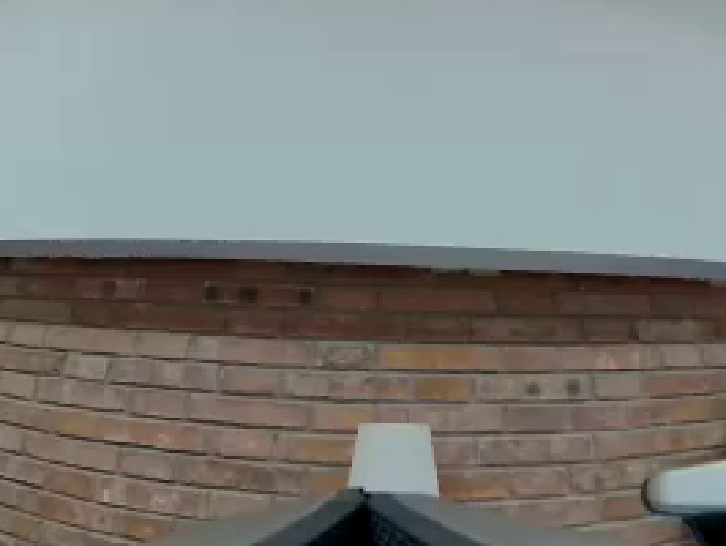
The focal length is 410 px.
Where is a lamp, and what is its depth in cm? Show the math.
Location: (394, 462)
Edges: (352, 455), (434, 461)
Span in the image = √((434 − 352)² + (461 − 455)²) = 82 px
Real span ≈ 12.2 cm
Depth = focal length × real span ÷ span in the image = 410 × 12.2 ÷ 82 = 61.0 cm
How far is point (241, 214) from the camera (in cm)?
72.6
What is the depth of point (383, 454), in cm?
57.6
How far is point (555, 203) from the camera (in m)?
0.72
